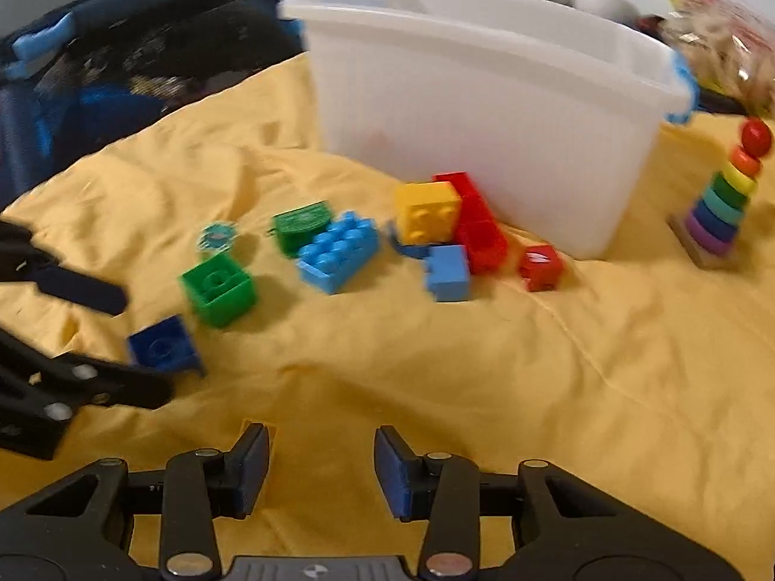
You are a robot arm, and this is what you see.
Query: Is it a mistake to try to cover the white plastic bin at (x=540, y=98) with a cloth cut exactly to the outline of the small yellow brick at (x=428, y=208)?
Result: yes
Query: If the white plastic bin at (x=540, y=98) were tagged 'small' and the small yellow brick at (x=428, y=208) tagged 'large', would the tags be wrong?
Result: yes
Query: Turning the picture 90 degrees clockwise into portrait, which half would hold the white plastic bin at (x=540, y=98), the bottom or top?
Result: bottom
